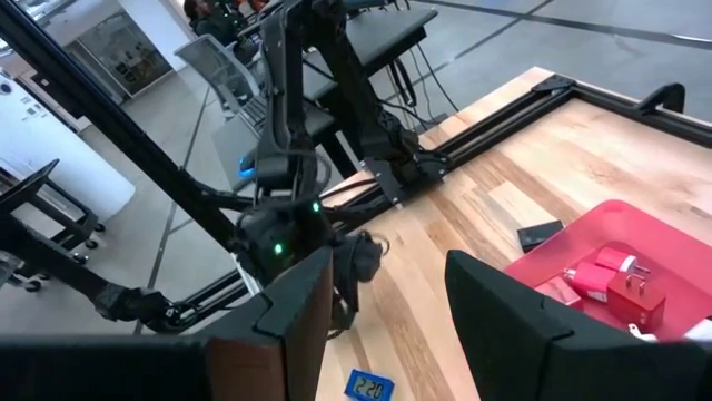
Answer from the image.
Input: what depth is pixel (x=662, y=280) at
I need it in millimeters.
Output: Estimated at 435 millimeters.
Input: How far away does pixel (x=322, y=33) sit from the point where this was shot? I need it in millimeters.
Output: About 526 millimeters from the camera.
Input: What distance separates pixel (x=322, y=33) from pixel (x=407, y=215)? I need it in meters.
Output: Best guess: 0.372 meters.
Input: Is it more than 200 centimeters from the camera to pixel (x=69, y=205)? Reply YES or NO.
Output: YES
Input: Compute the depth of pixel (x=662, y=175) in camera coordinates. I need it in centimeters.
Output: Depth: 53.6 centimeters.
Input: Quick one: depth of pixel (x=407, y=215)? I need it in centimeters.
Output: 73.0 centimeters or so.
